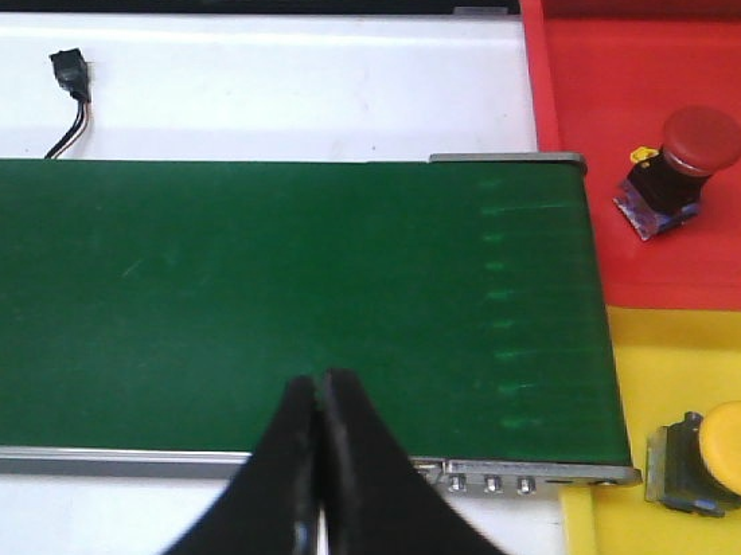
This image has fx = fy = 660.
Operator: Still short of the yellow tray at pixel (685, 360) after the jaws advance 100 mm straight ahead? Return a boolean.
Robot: True
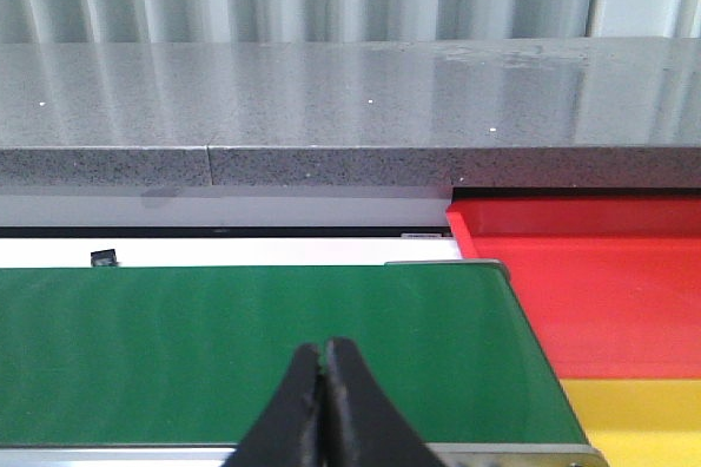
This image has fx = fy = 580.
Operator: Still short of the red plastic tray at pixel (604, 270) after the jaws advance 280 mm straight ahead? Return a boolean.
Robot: True
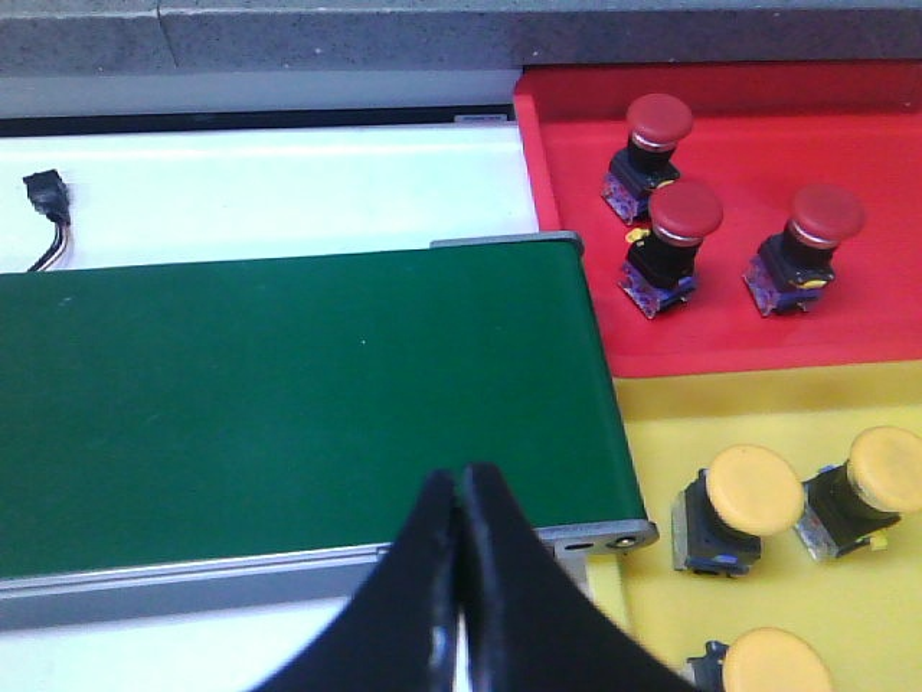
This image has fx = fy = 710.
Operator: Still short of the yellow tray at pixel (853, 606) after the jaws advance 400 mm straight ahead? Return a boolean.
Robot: False
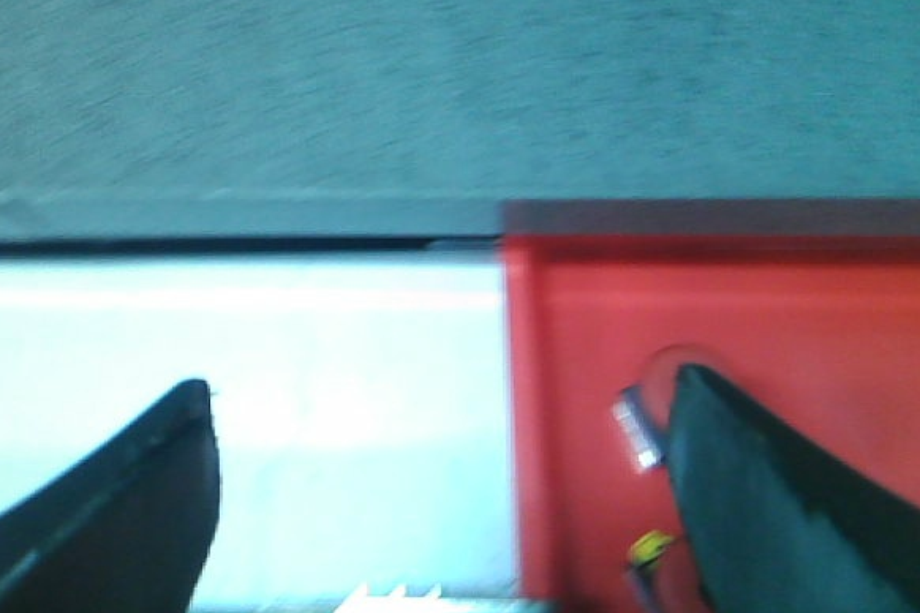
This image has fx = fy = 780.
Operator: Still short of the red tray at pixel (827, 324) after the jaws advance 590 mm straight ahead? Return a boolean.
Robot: False
